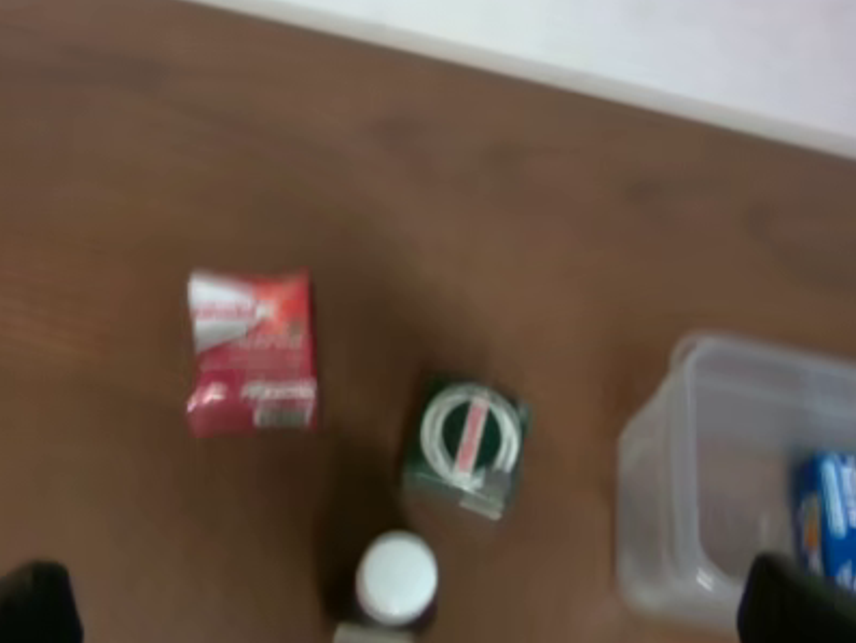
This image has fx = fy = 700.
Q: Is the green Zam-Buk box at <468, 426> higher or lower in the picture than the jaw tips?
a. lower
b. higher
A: b
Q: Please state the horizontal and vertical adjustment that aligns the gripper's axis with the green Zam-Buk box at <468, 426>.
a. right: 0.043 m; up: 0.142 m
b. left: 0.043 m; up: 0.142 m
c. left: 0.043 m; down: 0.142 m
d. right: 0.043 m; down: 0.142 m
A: d
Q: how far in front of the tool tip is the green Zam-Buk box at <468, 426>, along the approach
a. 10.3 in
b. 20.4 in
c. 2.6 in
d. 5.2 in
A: a
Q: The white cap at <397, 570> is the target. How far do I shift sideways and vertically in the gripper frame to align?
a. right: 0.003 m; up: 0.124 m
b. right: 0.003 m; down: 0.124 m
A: b
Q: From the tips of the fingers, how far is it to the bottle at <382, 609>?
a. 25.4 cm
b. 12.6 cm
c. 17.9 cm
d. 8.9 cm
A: c
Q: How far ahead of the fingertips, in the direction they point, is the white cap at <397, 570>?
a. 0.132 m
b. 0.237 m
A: a
